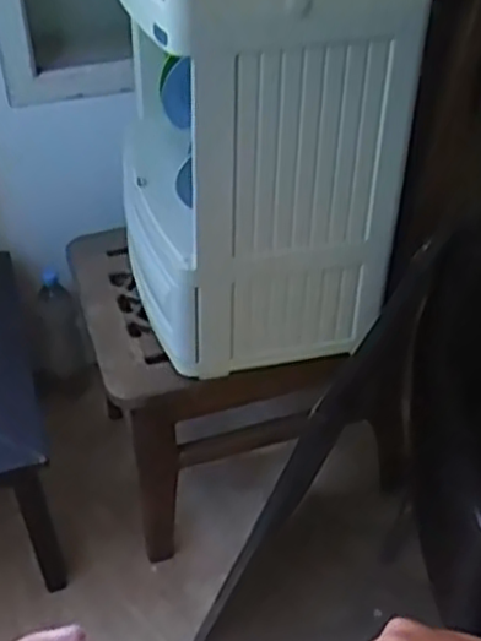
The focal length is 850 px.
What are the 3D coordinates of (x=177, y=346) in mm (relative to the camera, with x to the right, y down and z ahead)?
(-96, 39, 1291)

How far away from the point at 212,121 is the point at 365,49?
20.0cm

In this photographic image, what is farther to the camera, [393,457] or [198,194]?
[393,457]

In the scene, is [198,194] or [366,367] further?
[366,367]

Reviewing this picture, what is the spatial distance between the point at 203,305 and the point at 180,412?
0.595ft

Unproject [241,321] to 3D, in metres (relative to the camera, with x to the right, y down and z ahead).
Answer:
(0.001, 0.002, 1.247)

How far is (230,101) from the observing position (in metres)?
1.03

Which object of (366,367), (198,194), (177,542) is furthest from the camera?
(177,542)

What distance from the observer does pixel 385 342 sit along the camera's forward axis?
1.38m

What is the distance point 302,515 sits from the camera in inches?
63.74

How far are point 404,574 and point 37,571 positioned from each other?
0.64 meters

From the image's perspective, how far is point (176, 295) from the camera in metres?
1.22

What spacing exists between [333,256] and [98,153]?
1.921ft

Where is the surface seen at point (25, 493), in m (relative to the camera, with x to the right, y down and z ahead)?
(-0.378, 0.303, 1.482)

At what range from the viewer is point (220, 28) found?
96.5 centimetres

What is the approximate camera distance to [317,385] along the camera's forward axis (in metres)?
1.44

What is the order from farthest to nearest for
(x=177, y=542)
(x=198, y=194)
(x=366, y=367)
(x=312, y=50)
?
(x=177, y=542) → (x=366, y=367) → (x=198, y=194) → (x=312, y=50)

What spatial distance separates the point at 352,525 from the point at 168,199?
2.464 feet

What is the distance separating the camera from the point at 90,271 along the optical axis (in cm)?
150.4

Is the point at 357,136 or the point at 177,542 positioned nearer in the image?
the point at 357,136

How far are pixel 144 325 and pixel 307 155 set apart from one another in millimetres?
438

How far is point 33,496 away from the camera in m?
1.48

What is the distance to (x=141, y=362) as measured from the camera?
4.366ft
